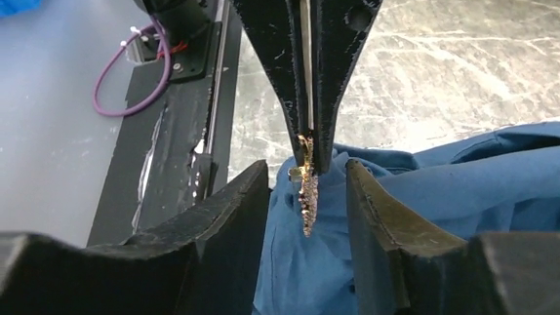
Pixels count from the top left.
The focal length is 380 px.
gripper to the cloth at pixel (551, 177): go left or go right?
right
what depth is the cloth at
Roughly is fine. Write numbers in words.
twenty-eight centimetres
